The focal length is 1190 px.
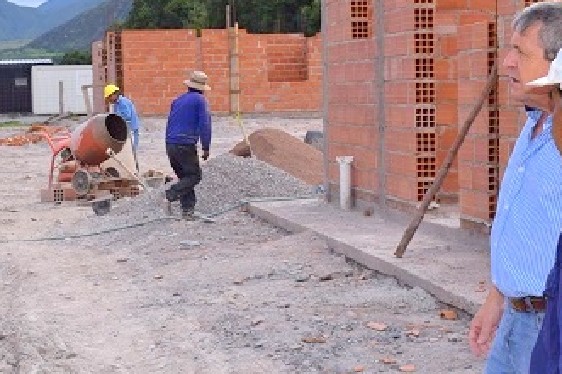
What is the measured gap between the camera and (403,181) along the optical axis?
10.6 meters

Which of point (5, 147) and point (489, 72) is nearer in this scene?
point (489, 72)

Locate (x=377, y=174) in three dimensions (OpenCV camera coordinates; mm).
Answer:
(916, -121, 11237)

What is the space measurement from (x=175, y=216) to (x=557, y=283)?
11.1 meters

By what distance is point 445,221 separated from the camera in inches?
393

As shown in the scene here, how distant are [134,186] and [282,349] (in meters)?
9.08

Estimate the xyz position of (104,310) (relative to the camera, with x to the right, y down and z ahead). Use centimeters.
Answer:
(-136, 95, 923)

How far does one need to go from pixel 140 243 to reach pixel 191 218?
1.10 m

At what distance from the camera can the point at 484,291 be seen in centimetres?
753

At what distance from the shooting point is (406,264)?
8696mm

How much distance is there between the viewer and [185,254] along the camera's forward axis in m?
11.4

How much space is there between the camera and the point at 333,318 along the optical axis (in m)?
7.84

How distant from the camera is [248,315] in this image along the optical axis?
831 centimetres

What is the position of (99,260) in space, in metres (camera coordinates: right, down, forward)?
(-1.77, 0.72, 11.66)

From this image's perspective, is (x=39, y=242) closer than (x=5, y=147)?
Yes

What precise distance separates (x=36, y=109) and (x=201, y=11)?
1295 cm

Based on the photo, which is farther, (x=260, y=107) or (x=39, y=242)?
(x=260, y=107)

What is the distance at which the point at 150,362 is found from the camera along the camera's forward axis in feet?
24.5

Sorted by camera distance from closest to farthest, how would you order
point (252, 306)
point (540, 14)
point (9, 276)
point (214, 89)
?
point (540, 14), point (252, 306), point (9, 276), point (214, 89)

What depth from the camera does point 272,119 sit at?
33.2 metres

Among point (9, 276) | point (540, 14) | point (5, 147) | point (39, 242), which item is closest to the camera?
point (540, 14)

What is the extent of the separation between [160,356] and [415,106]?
12.2 feet

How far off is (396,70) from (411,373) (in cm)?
466
